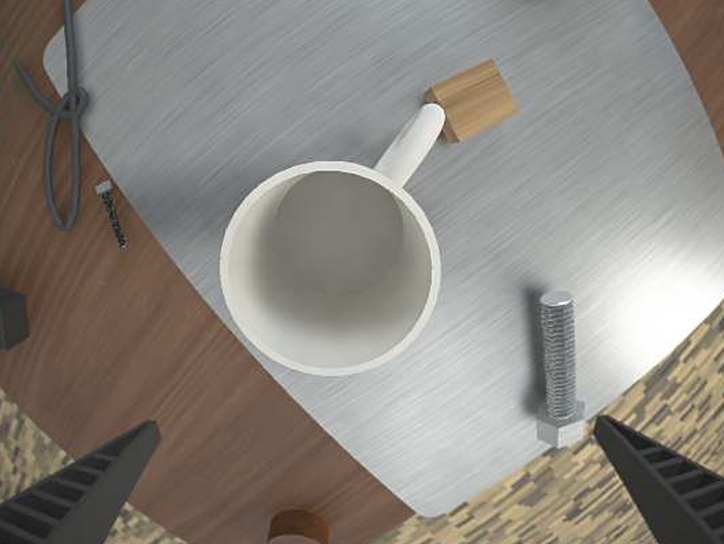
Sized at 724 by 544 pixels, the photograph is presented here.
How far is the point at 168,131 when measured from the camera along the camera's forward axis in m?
0.20

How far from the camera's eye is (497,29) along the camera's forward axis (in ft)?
0.63

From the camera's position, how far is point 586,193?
0.22 m

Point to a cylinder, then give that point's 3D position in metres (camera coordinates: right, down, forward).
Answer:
(298,540), at (-0.047, 0.192, 0.253)

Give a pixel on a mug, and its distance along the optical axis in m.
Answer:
(335, 260), 0.221 m

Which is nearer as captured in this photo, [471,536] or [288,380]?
[288,380]

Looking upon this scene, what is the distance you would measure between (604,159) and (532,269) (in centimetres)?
8.1

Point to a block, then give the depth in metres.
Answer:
(471, 101), 0.182 metres

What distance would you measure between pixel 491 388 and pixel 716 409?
1.72 m

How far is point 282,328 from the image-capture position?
16.4cm

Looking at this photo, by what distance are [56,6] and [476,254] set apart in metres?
0.31

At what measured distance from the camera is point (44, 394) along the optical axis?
0.819ft

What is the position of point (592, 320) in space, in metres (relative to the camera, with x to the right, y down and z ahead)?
(0.148, 0.032, 0.238)

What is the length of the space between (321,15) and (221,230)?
128 mm

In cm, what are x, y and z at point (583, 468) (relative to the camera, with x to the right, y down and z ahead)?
(77.9, 70.3, 121.5)

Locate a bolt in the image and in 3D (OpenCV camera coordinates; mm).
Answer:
[559,373], at (116, 61, 221)

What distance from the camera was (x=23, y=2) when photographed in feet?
0.57

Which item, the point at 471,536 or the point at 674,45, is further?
the point at 471,536

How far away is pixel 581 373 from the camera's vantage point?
24.9 cm

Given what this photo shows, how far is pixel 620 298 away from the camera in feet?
0.77

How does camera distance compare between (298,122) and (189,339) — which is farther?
(189,339)
